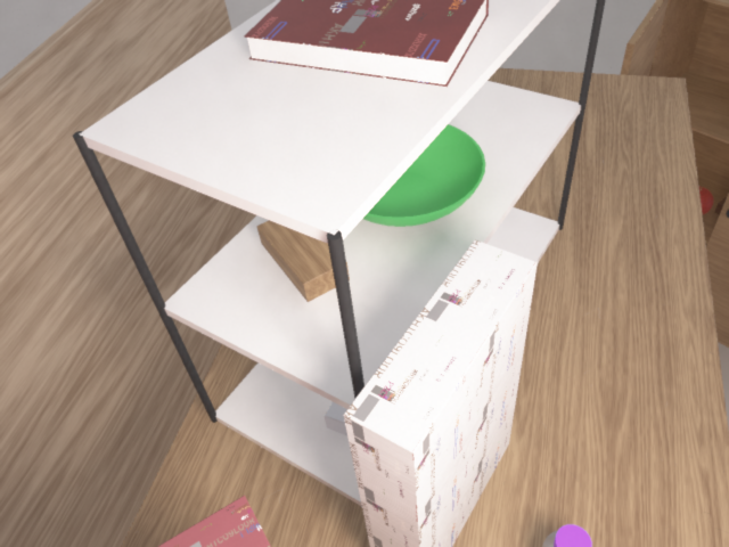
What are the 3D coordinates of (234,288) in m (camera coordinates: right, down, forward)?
(-0.128, 0.015, 0.643)

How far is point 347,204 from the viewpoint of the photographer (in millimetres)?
409

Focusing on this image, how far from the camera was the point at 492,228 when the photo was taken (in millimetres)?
671

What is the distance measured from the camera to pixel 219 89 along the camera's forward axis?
1.700ft

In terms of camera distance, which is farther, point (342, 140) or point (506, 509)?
point (506, 509)

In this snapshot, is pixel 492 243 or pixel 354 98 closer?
pixel 354 98

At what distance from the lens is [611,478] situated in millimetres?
696

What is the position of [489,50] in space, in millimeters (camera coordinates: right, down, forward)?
(100, -179, 524)

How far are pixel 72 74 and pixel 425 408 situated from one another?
780 mm

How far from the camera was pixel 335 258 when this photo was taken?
0.40 meters

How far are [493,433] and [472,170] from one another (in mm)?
273

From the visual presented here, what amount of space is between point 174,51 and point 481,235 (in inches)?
31.03

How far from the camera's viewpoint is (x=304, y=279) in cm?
60.7

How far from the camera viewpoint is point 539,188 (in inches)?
40.40

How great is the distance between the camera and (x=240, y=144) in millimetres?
464

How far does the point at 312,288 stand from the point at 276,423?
0.23 metres

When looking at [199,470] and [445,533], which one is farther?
[199,470]
